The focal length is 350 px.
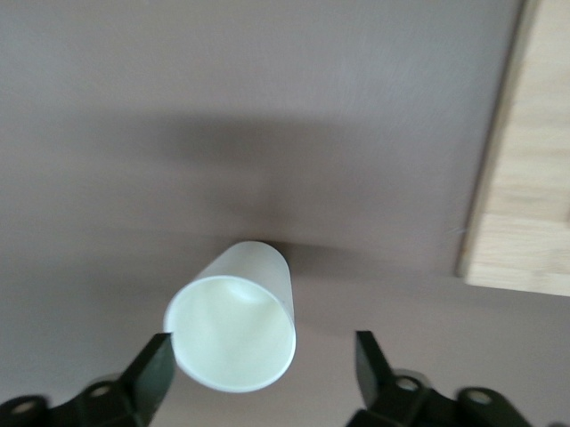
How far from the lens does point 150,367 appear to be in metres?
0.126

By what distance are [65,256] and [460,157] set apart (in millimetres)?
307

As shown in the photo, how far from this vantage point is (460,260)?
247 mm

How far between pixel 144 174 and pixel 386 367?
208 mm

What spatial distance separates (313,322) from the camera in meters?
0.275

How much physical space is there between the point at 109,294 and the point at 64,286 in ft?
0.130

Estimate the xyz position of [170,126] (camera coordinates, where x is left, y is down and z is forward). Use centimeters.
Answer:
(8.1, -6.1, 23.9)

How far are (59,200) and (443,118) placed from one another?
284mm

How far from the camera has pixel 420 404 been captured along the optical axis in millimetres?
98

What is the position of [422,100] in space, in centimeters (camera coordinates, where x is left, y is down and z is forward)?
(-8.7, -7.4, 22.1)

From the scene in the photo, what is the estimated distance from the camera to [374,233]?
24.9cm

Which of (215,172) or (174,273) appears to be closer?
(215,172)

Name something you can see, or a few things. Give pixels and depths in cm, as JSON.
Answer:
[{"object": "cup", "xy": [234, 319], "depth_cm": 25.2}]

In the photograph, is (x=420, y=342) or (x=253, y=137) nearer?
(x=253, y=137)

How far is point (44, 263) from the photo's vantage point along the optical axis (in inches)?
10.99

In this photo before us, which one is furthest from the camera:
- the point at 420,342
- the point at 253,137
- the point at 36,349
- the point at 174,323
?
the point at 36,349

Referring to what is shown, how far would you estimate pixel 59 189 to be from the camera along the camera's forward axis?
25.9 centimetres

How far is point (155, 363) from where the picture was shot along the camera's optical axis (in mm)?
130
